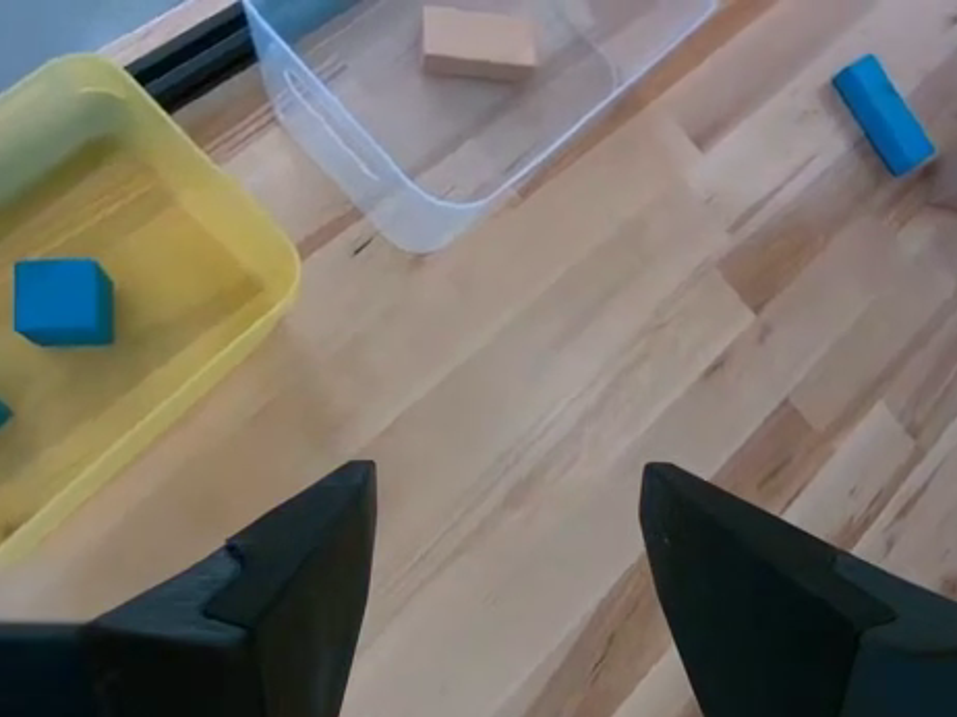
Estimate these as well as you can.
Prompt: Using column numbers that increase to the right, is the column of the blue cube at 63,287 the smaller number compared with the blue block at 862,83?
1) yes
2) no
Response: 1

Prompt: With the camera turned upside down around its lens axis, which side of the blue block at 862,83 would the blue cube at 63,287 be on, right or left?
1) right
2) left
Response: 1

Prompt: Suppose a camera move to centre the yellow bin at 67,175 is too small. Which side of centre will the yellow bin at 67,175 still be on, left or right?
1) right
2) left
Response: 2

